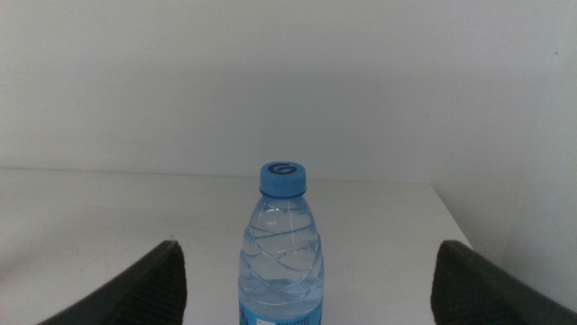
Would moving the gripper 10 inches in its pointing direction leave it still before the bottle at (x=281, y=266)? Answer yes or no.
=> No
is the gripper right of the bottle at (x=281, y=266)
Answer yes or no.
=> Yes
